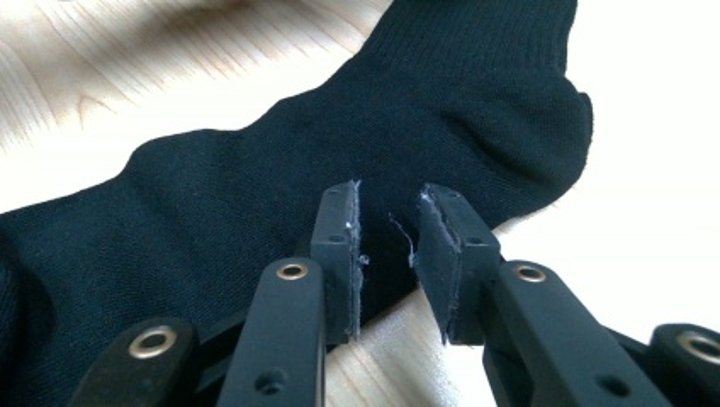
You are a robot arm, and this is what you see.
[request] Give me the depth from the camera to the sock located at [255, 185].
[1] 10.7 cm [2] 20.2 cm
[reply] 1
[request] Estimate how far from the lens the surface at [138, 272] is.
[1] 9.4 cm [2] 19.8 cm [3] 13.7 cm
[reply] 1
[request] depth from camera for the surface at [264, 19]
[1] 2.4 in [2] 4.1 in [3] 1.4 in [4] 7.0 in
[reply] 4
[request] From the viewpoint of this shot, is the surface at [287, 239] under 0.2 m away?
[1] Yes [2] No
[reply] 1
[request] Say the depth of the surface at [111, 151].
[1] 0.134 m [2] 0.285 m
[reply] 1
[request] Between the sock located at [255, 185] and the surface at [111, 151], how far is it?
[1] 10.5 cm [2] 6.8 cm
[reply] 2
